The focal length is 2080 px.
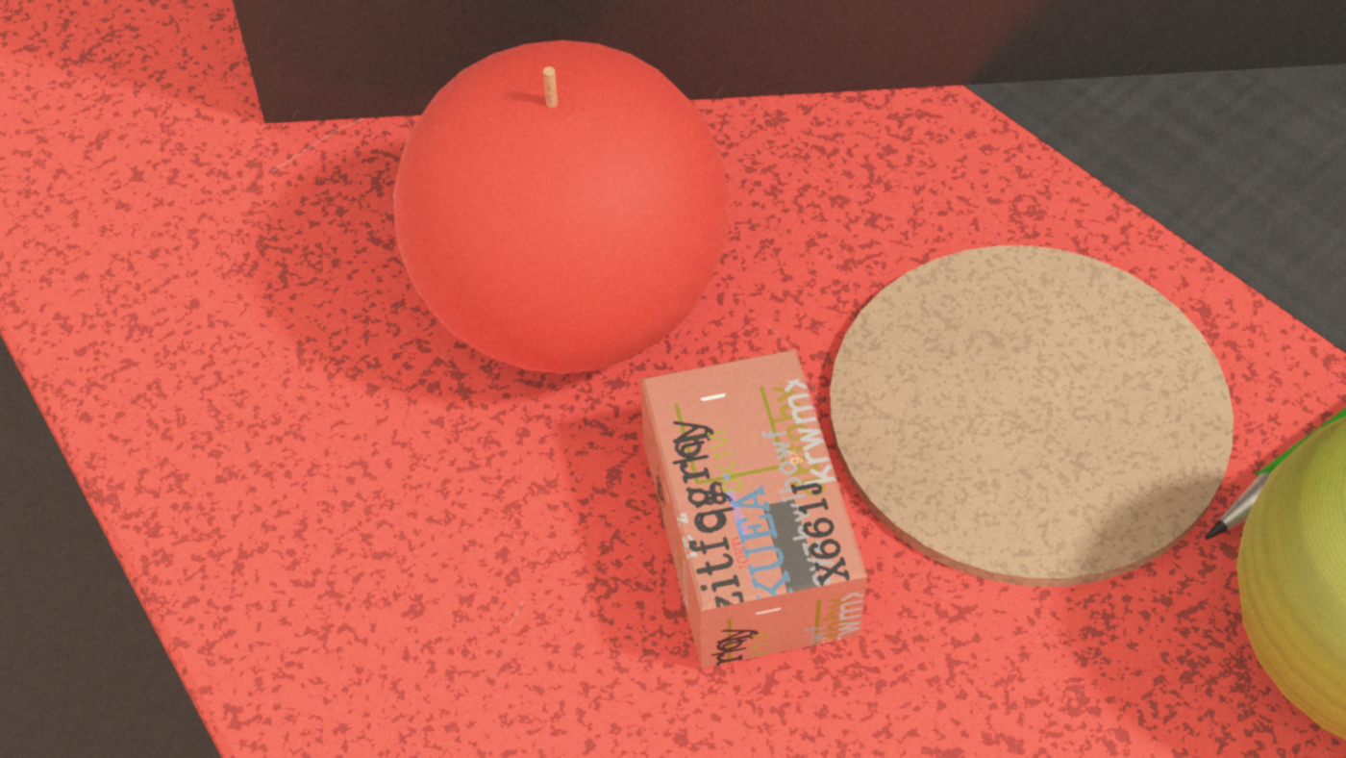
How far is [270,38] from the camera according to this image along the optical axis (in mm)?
522

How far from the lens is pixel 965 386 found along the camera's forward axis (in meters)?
0.493

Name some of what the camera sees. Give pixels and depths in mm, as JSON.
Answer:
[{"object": "box", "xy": [752, 509], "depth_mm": 446}]

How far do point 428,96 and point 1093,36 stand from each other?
17.3cm

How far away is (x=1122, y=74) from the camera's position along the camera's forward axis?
55.2 cm

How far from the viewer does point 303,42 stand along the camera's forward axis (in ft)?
1.720

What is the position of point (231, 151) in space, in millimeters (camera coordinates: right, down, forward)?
(-115, -59, 543)

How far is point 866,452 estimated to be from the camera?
0.483 m

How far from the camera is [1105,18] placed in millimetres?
534

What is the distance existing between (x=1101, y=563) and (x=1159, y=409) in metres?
0.045

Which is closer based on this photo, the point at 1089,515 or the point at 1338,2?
the point at 1089,515

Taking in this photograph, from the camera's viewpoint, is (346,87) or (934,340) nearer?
(934,340)

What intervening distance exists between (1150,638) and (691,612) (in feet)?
0.333

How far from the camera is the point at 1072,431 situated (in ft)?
1.591

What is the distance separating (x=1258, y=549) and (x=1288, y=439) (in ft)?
0.242

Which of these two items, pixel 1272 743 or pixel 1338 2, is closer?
pixel 1272 743

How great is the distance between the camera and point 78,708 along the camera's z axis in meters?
1.160

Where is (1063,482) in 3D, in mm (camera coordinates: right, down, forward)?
(90, 24, 477)
